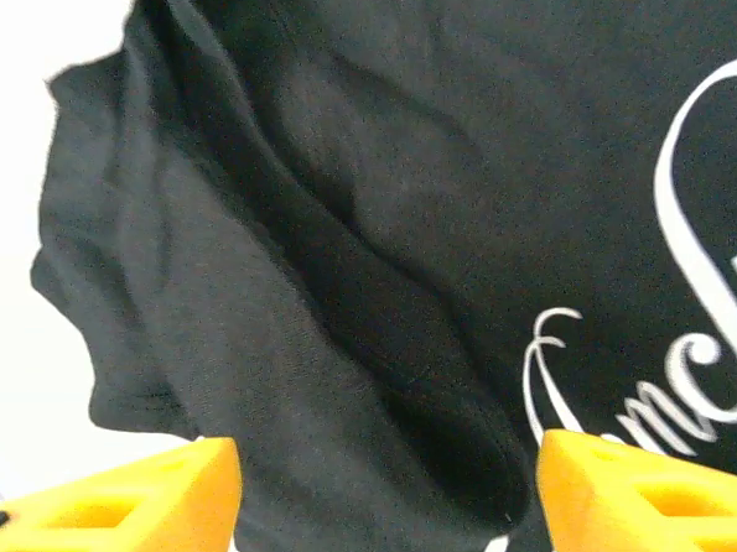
In my own camera frame, to point at the black cloth at (536, 149) I have to go up.
The off-center distance of the black cloth at (536, 149) from the gripper centerline is 4 cm right.
The approach-axis offset between the TCP and the black cloth at (536, 149) is 6 cm.
